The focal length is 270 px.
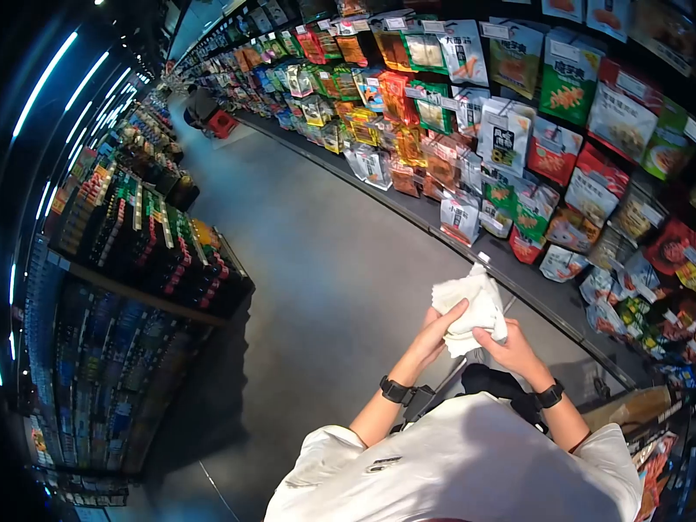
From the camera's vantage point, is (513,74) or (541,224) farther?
(541,224)

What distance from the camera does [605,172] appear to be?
44.5 centimetres

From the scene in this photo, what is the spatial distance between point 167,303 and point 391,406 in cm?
205.4

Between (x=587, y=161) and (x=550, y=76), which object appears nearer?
(x=550, y=76)

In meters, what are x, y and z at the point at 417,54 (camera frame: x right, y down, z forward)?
(0.213, -0.734, 0.714)

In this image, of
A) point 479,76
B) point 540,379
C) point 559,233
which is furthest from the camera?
point 559,233

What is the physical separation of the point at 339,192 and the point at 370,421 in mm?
1798

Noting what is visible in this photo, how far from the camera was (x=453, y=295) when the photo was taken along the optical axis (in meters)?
0.443

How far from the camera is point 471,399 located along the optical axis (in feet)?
1.353

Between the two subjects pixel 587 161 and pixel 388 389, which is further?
pixel 587 161

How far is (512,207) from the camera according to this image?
1024mm

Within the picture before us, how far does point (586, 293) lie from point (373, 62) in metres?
1.519

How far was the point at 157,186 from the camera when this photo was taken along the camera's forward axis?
272.6cm

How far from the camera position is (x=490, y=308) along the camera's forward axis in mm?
365

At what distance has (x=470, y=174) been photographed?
1087 mm

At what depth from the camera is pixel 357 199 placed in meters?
1.935

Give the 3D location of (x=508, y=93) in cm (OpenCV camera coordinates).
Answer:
(53.9, -60.6, 67.9)

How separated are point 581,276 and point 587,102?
100.7 centimetres

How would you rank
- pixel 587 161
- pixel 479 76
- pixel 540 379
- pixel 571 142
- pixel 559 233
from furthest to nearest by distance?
pixel 559 233
pixel 479 76
pixel 571 142
pixel 587 161
pixel 540 379

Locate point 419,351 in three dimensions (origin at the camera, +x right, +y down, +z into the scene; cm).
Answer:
(11.7, 15.2, 41.6)

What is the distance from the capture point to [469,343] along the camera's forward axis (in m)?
0.388

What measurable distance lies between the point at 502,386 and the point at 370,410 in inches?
13.70

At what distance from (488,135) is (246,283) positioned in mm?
2007
